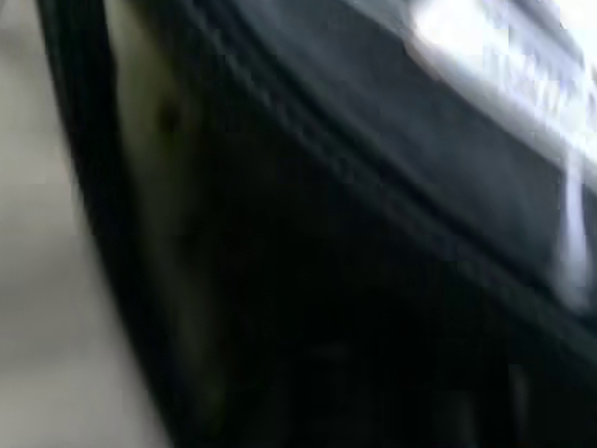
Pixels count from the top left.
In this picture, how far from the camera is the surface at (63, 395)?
about 12.5 cm
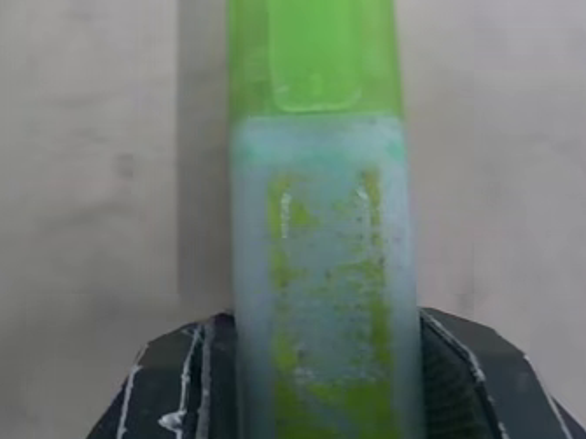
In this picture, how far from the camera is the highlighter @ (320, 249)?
about 8.8 cm
